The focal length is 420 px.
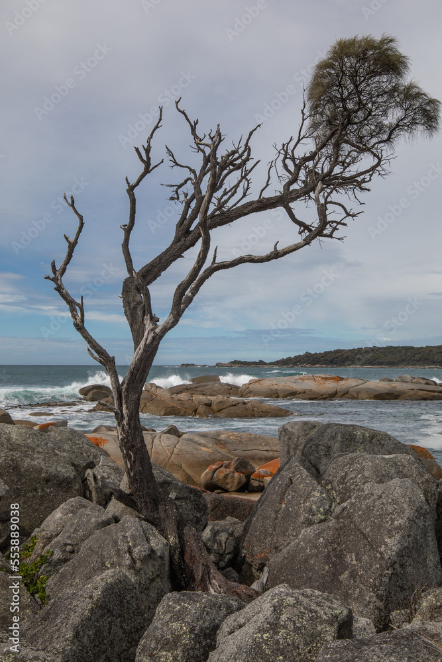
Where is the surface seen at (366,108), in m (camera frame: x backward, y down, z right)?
(-8.82, -4.72, 3.07)

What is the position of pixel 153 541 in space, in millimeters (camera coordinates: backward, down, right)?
(-4809, 2428, -780)

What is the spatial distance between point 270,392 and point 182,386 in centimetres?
892

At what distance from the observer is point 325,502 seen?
5.72 meters

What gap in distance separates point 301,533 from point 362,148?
780 centimetres

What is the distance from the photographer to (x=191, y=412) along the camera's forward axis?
3130cm

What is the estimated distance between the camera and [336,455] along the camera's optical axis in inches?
269

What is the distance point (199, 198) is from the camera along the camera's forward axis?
7477 millimetres

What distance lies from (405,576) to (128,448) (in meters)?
4.00

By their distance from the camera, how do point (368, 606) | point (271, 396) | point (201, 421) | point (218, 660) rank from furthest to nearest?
point (271, 396)
point (201, 421)
point (368, 606)
point (218, 660)

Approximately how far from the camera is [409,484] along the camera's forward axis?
4.87 metres

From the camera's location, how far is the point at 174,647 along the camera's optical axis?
3105 mm

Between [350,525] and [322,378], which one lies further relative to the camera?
[322,378]

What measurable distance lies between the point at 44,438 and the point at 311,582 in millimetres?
5292

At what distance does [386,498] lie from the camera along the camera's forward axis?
478 centimetres

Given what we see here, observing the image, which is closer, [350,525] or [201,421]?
[350,525]

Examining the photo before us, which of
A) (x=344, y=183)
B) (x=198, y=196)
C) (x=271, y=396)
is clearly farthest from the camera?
(x=271, y=396)

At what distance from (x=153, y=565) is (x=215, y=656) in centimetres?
183

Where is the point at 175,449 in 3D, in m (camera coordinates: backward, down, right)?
(-14.63, 4.18, -1.58)

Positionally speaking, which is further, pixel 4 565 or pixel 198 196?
pixel 198 196

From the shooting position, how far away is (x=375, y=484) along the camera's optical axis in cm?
504

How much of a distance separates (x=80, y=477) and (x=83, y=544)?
2.63 m

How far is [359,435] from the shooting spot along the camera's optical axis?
7.40m
